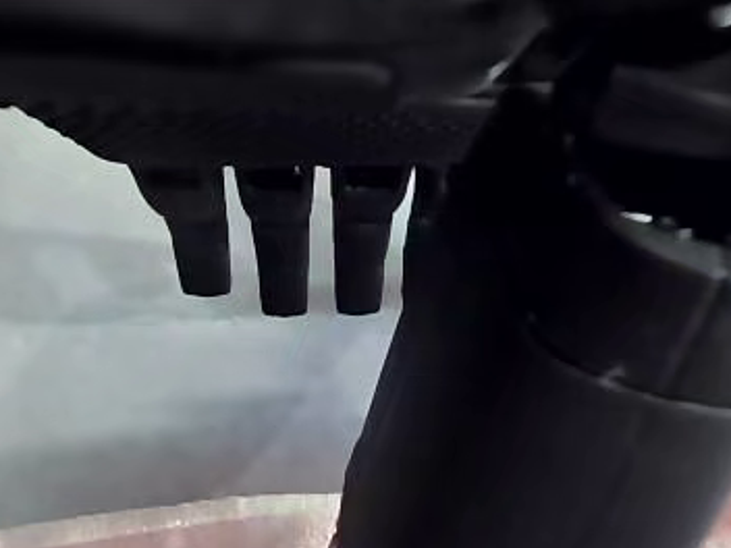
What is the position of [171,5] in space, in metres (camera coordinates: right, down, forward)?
(-0.015, -0.020, 0.051)

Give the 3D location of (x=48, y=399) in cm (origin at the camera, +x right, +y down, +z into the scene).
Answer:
(-12.2, 4.8, 23.9)

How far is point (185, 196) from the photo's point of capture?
0.135 metres

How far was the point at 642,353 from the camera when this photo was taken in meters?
0.050

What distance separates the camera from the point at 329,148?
81mm

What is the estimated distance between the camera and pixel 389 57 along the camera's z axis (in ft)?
0.186

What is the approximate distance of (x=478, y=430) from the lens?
0.059 metres

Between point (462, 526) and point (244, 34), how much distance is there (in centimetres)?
4.9

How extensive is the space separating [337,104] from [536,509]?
0.147 ft

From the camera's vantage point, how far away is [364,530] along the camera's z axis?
72 millimetres

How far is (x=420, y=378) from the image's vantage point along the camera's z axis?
0.217 feet

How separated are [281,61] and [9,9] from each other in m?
0.021

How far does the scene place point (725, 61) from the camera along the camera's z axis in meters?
0.049

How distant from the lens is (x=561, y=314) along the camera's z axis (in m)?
0.051

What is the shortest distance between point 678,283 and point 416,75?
0.095 feet

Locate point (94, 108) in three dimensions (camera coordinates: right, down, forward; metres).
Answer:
(-0.029, -0.018, 0.071)

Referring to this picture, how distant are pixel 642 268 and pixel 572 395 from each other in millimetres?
13
